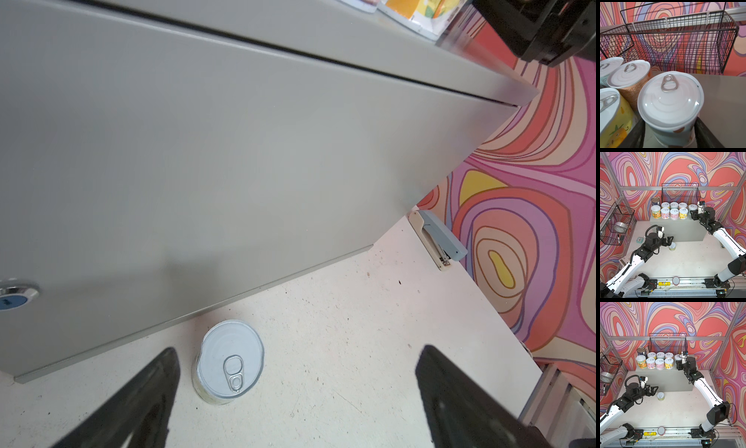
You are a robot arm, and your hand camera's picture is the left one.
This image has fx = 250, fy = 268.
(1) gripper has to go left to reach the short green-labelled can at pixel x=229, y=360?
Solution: yes
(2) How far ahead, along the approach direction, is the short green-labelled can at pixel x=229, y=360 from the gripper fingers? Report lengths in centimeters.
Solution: Still 12.0 cm.
